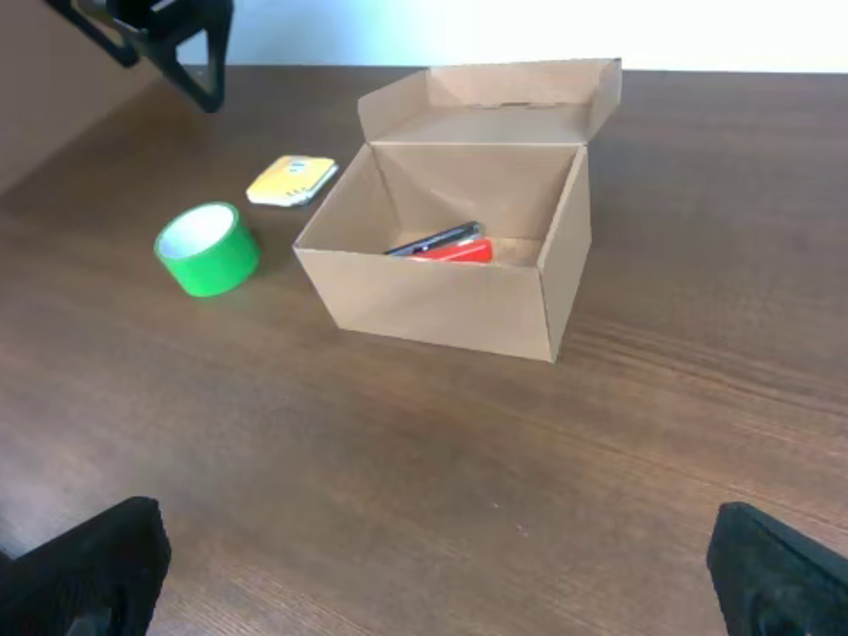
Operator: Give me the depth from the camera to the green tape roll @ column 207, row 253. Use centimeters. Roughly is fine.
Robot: 55 centimeters.
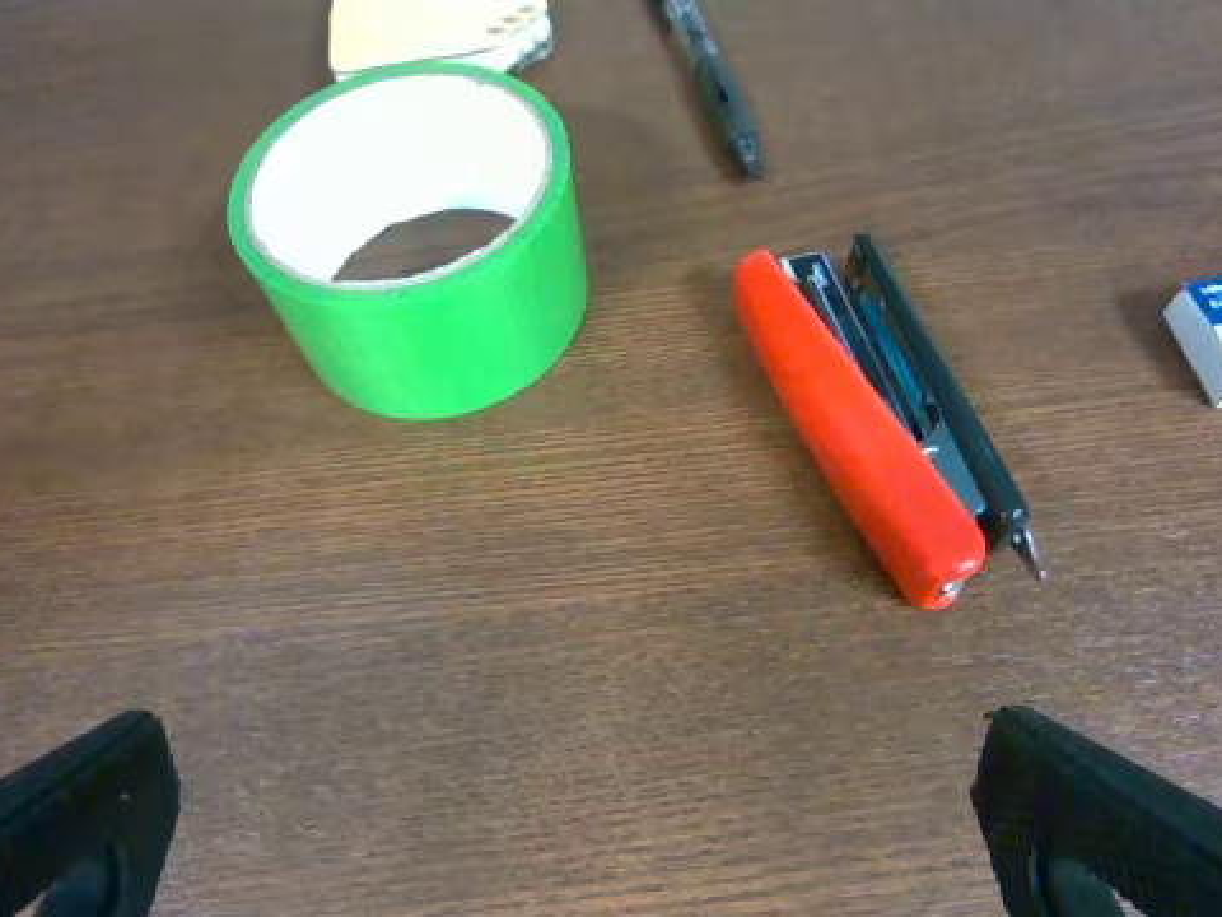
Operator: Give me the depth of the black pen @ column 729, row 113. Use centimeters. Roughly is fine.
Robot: 27 centimeters.
